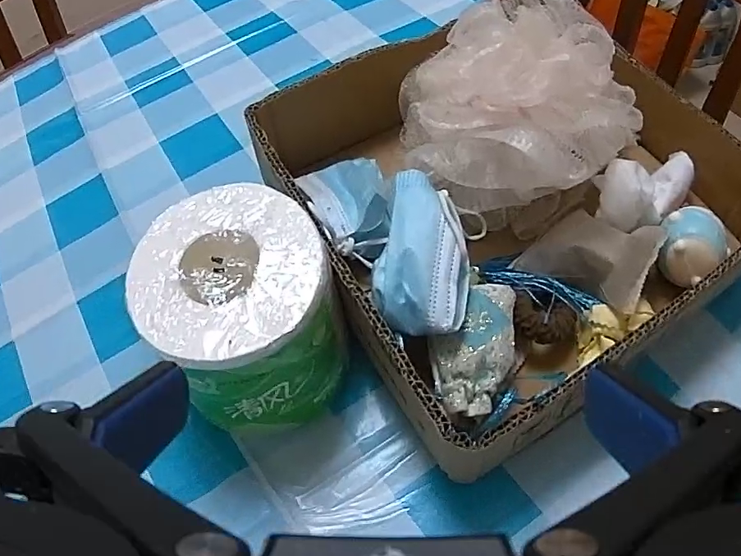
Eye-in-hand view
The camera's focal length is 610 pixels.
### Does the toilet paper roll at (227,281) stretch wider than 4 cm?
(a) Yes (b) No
a

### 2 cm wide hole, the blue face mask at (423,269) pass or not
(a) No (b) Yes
a

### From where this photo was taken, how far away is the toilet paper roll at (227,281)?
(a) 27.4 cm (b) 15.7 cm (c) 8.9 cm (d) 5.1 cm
a

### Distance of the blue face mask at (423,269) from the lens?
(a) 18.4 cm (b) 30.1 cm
b

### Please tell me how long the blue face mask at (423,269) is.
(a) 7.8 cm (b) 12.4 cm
a

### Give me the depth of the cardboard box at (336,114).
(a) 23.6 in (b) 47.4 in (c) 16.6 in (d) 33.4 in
c

